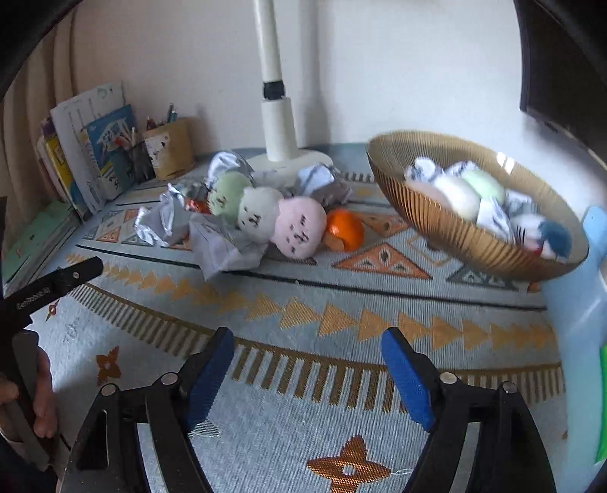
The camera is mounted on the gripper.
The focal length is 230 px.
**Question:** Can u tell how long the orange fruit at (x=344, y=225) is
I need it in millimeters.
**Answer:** ~39 mm

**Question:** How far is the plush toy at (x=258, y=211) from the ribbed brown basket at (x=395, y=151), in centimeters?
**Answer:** ~19.0 cm

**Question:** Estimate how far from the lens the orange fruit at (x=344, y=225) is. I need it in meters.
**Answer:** ~0.186 m

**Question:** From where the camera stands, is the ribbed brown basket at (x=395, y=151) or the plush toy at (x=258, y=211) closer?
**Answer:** the plush toy

